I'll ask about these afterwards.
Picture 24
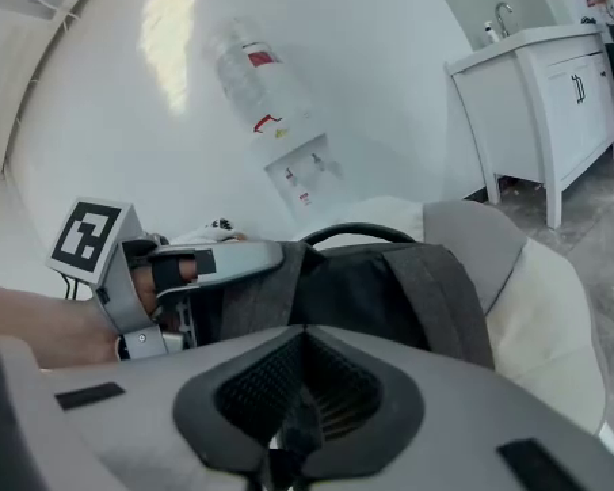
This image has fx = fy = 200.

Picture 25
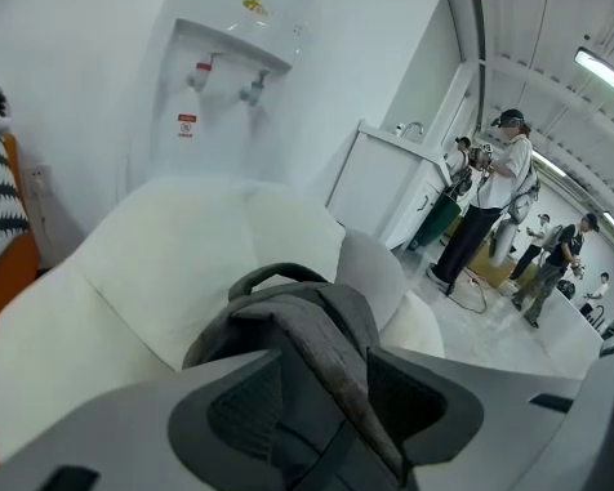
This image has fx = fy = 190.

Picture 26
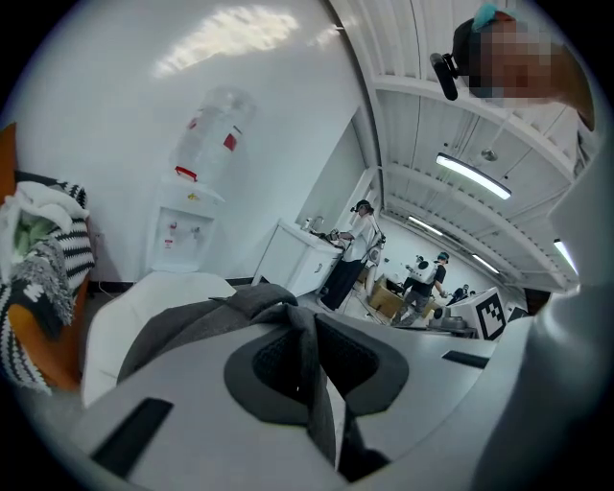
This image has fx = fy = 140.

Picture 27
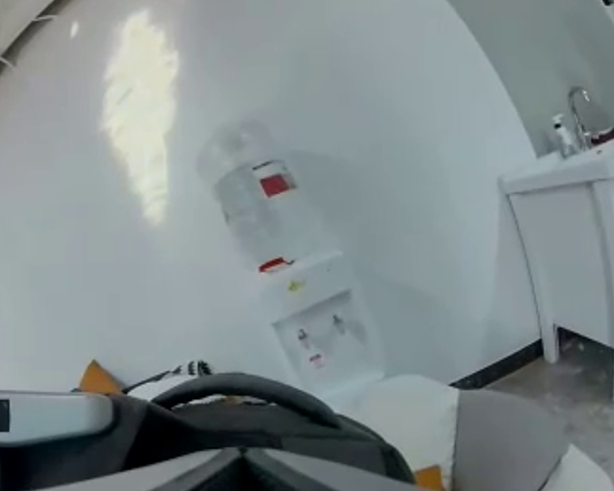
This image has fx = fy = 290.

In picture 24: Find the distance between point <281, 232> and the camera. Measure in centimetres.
111.5

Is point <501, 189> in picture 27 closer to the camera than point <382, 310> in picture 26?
yes

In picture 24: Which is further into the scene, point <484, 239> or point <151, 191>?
point <151, 191>

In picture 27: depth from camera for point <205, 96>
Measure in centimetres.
108.9

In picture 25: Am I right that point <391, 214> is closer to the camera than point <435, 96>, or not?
yes

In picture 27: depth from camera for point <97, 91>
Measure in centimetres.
108.5

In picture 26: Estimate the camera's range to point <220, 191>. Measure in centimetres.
83.6

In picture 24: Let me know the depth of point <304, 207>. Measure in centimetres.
75.2

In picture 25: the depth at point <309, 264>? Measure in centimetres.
37.0

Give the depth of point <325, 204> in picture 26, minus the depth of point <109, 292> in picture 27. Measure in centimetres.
107.0

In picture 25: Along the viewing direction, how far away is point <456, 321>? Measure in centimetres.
105.9

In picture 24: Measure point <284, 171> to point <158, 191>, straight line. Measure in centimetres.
87.4

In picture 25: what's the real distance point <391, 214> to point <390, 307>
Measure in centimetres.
67.4

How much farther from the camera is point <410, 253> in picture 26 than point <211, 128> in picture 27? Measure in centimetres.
291.6

